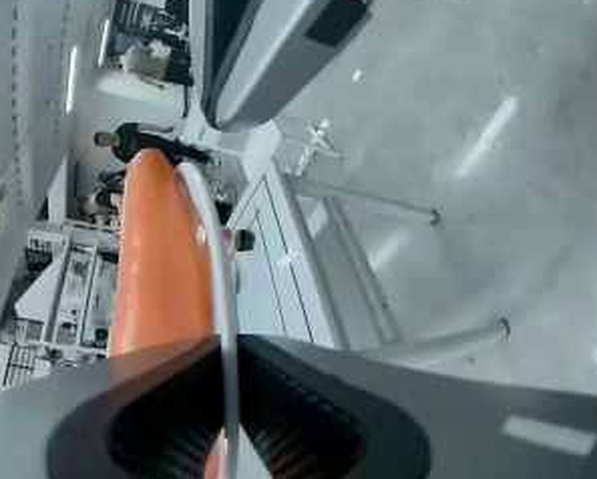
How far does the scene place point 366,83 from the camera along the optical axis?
1.560 m

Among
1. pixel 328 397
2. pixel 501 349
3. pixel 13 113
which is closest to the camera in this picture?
pixel 328 397

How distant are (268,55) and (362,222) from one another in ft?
4.857

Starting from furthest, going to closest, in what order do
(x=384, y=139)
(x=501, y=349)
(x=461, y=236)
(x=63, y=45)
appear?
(x=63, y=45)
(x=384, y=139)
(x=461, y=236)
(x=501, y=349)

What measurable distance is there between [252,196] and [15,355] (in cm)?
432.3

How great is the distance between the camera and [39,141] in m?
3.245

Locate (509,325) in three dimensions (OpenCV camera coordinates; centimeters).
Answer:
(69.5, 29.1, 93.7)

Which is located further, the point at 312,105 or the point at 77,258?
the point at 77,258

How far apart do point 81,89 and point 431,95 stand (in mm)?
4905

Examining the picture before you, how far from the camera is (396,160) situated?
138.4cm

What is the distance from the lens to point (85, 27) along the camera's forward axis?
10.622 feet

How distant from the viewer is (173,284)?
11.3cm

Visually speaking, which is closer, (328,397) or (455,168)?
(328,397)

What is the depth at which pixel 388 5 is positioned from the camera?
55.38 inches

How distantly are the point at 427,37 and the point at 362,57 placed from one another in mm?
448

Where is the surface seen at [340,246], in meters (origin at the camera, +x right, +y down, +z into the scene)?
(0.111, 0.019, 0.810)

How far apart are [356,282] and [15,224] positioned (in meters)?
4.577

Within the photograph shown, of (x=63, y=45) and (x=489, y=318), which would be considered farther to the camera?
(x=63, y=45)

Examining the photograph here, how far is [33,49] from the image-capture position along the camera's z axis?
2408mm

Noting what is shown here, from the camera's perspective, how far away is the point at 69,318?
10.099ft

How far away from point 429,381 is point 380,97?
5.378 feet

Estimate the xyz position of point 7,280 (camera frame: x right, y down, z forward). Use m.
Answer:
(-3.759, 0.698, 2.906)

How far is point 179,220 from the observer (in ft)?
0.394
